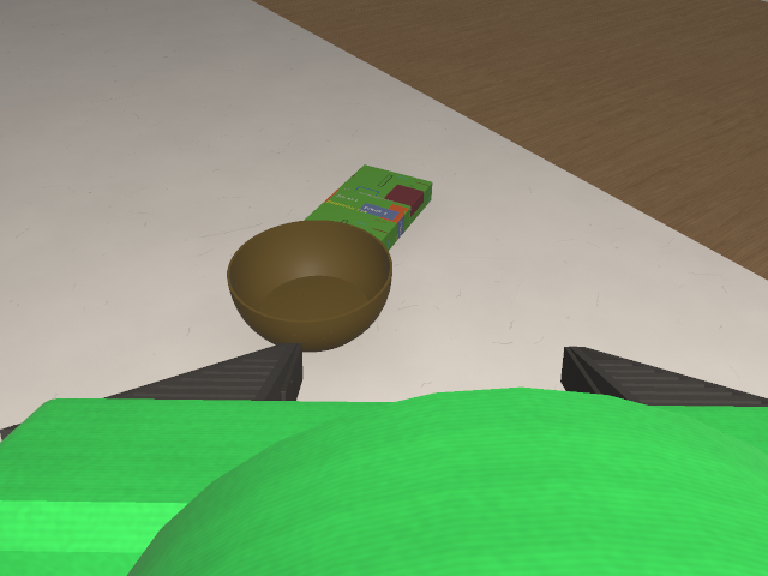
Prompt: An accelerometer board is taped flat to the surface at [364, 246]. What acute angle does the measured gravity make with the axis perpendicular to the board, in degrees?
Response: 82

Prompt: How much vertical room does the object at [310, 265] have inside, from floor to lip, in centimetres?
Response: 3.0

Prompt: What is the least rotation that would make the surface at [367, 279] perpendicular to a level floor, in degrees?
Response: 31

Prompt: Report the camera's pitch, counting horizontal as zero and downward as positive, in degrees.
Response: 40

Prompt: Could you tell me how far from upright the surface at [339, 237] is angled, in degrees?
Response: 8

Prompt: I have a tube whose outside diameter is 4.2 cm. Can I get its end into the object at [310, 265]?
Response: Yes

